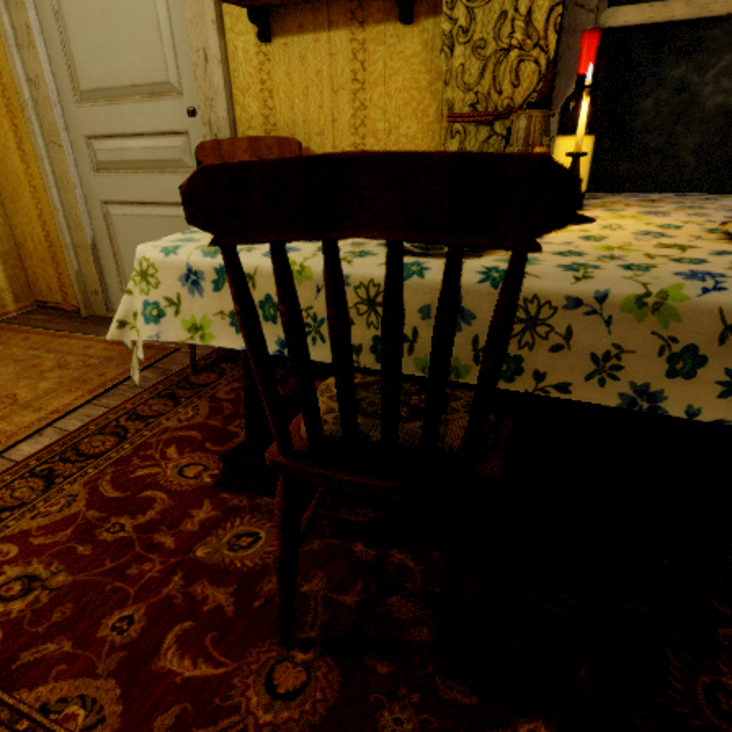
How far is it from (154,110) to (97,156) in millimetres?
571

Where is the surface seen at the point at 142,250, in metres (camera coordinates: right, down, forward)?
(-0.63, -0.32, 1.46)

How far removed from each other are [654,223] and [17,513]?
2196 mm

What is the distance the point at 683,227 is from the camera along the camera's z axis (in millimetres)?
1436

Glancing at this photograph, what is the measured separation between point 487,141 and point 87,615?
219 centimetres

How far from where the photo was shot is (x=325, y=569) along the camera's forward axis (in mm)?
1477

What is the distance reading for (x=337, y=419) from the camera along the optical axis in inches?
42.8

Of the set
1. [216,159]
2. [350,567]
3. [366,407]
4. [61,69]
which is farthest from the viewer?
[61,69]

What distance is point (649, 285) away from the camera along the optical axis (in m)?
1.01

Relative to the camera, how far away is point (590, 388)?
110cm

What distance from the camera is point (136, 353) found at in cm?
157

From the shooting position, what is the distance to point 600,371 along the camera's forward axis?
1.08 metres

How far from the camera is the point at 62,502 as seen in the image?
177cm

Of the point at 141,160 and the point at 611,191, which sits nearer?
the point at 611,191

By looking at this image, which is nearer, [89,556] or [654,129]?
[89,556]

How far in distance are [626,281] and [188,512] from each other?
1.45m

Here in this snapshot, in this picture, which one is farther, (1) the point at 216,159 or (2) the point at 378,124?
(1) the point at 216,159

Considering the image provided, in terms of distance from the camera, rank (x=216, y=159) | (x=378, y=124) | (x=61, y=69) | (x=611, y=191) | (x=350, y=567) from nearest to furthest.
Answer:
(x=350, y=567) → (x=611, y=191) → (x=378, y=124) → (x=216, y=159) → (x=61, y=69)

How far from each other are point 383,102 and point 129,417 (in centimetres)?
182

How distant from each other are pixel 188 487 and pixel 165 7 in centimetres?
244

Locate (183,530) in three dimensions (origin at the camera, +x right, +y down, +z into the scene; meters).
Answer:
(-0.60, 0.54, 1.63)

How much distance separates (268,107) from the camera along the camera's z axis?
266 centimetres

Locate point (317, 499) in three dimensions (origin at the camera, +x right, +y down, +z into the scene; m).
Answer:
(-0.13, 0.36, 1.36)
